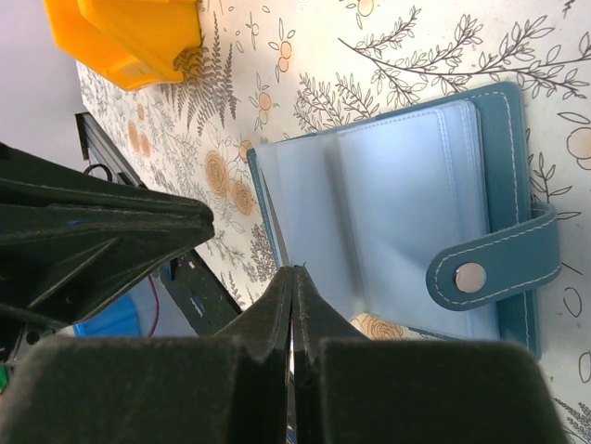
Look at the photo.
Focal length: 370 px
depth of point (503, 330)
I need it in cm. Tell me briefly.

Looking through the camera, point (503, 330) is about 13.9 cm away.

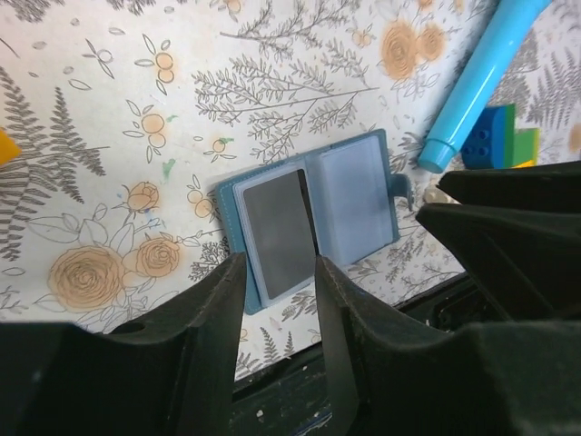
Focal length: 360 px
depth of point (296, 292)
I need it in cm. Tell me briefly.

Looking through the camera, point (296, 292) is about 29.1 cm away.

